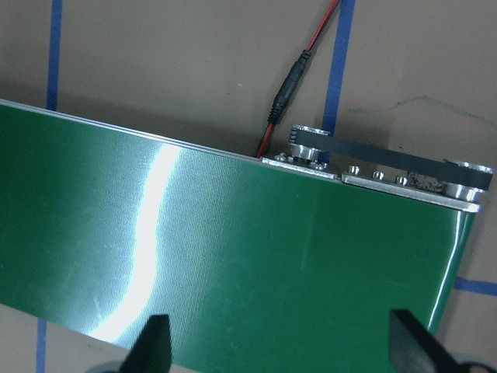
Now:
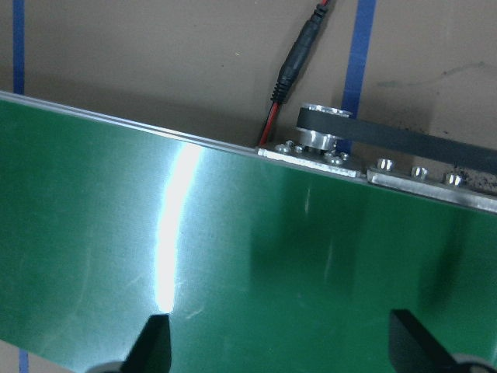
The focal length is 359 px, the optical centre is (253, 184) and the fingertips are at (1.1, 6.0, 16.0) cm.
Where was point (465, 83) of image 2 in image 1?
[413, 111]
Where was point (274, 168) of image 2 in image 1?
[273, 172]
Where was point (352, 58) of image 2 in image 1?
[330, 90]
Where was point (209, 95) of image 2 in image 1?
[216, 116]
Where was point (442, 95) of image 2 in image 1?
[396, 120]
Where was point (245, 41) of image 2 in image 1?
[246, 75]
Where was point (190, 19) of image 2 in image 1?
[202, 56]
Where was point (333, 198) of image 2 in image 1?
[316, 194]
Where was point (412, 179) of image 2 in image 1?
[373, 180]
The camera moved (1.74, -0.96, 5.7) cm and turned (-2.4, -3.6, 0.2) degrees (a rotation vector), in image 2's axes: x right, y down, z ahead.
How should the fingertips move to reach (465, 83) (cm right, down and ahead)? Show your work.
Same point in image 1: (413, 111)
Lens distortion: small
Corrected for the turn = (413, 111) rotated by (2.4, 3.6, -0.2) degrees = (442, 92)
Parallax in x = 442 - 465 = -23 px
Pixels from centre = 442 - 253 = 189 px
Depth = (focal length × move right - pixels from centre × move ahead) / parallax = (359 × 1.74 - 189 × 5.7) / (-23) = (624.66 - 1077.3) / (-23) = -452.64 / (-23) = 19.7 cm
Right of the camera = (x - centre x) × depth / focal length = (465 - 253) × 19.7 / 359 = 11.6 cm
Down from the camera = (y - centre y) × depth / focal length = (83 - 184) × 19.7 / 359 = -5.5 cm
From the fingertips = (right, down, depth) - fingertips = (11.6, -5.5, 19.7) - (1.1, 6.0, 16.0) = (10.5, -11.5, 3.7) cm
If I closed now, would that point be between the fingertips? no
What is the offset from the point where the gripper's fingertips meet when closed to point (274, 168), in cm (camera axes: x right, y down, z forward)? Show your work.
Same point in image 1: (273, 172)
Lens distortion: small
Corrected for the turn = (273, 172) rotated by (2.4, 3.6, -0.2) degrees = (296, 157)
Parallax in x = 296 - 274 = 22 px
Pixels from centre = 296 - 253 = 43 px
Depth = (focal length × move right - pixels from centre × move ahead) / parallax = (359 × 1.74 - 43 × 5.7) / 22 = (624.66 - 245.1) / 22 = 379.56 / 22 = 17.3 cm
Right of the camera = (x - centre x) × depth / focal length = (274 - 253) × 17.3 / 359 = 1.0 cm
Down from the camera = (y - centre y) × depth / focal length = (168 - 184) × 17.3 / 359 = -0.8 cm
From the fingertips = (right, down, depth) - fingertips = (1.0, -0.8, 17.3) - (1.1, 6.0, 16.0) = (-0.1, -6.8, 1.3) cm
If I closed now, would that point be between the fingertips? no
